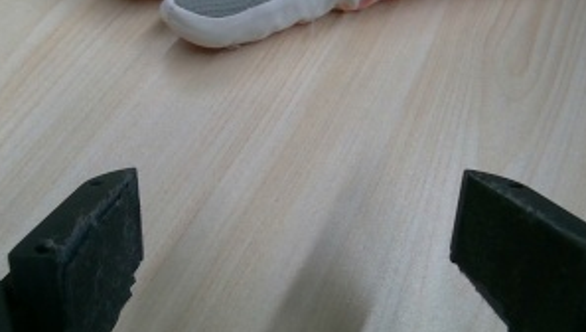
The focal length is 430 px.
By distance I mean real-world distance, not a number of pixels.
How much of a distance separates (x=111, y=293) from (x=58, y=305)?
0.016m

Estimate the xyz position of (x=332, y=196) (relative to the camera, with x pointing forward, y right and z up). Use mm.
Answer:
(137, 12, -10)

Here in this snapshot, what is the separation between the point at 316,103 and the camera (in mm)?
151

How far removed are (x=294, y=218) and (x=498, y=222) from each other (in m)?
0.061

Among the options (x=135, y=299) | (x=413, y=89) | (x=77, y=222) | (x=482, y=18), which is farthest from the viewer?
(x=482, y=18)

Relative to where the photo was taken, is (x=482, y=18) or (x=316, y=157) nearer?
(x=316, y=157)

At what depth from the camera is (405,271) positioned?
13.2cm

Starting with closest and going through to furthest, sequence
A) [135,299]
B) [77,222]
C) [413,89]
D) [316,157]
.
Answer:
[77,222]
[135,299]
[316,157]
[413,89]

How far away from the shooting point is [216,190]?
0.129m

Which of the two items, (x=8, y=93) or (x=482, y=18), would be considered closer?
(x=8, y=93)

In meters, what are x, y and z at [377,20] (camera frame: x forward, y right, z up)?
(0.174, 0.033, 0.058)

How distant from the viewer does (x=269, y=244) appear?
12.6cm

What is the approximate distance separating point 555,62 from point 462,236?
13.0cm

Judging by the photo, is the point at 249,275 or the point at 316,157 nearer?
the point at 249,275

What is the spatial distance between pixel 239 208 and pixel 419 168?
0.063 m

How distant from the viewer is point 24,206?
0.115m

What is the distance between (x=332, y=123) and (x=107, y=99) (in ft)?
0.245

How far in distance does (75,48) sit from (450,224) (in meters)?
0.137

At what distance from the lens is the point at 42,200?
0.383 ft

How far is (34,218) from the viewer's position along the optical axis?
0.375 feet

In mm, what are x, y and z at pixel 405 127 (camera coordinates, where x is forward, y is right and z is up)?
(155, 39, 14)

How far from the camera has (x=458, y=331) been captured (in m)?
0.128

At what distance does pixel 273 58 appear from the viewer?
0.509 feet
